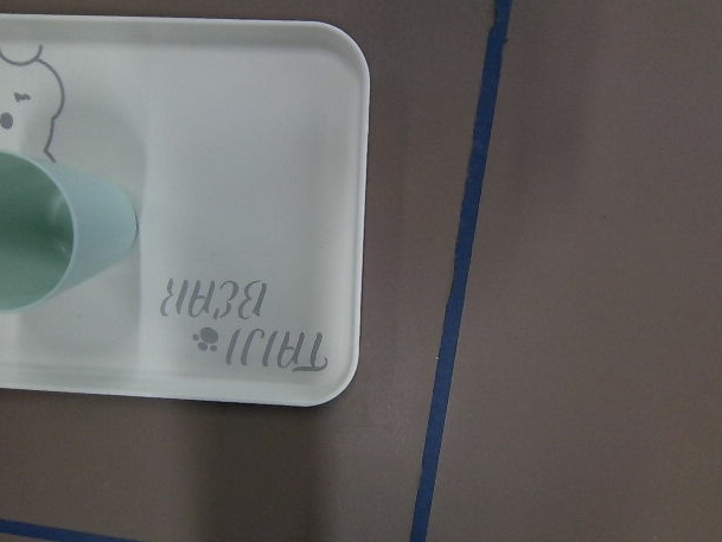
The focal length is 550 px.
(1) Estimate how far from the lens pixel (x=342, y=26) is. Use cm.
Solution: 31 cm.
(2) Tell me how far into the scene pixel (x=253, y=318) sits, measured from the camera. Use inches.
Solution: 13 in.
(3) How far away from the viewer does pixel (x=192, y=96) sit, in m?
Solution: 0.32 m.
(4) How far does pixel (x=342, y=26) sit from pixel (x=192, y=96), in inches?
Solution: 4 in.
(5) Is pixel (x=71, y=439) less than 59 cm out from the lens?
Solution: Yes.
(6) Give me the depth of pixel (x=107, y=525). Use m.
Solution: 0.36 m.
